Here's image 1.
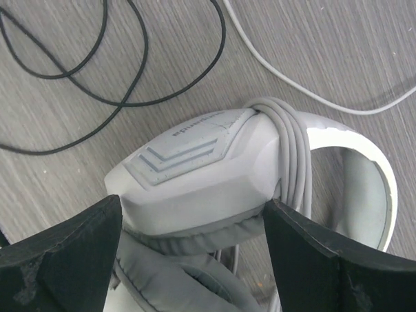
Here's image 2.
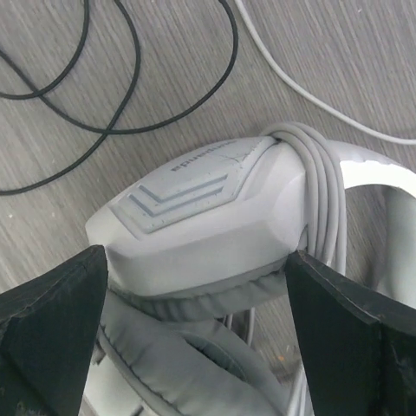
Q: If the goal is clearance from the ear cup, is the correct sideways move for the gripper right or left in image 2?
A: Left.
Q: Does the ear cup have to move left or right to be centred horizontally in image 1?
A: Left.
